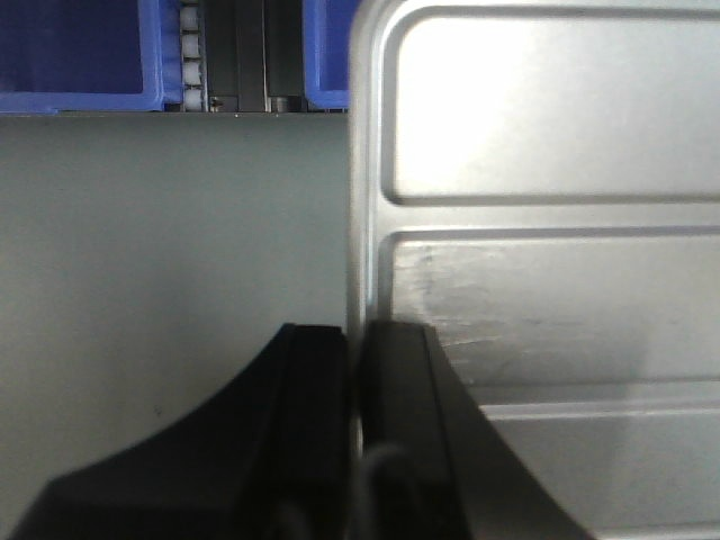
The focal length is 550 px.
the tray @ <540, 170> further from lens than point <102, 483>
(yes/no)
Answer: Yes
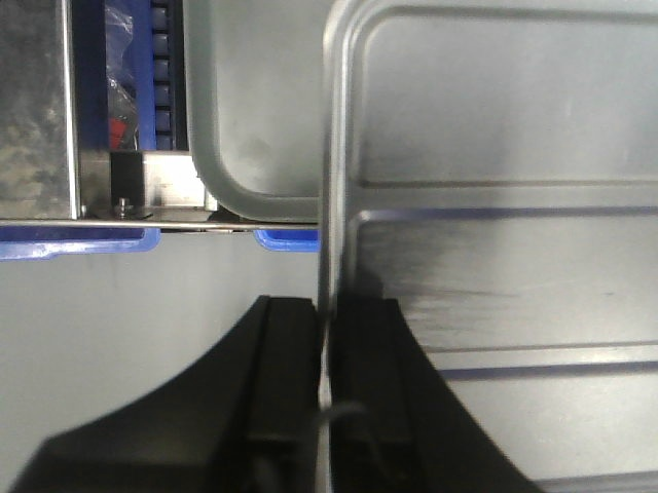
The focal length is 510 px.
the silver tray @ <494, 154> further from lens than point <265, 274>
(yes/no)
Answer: No
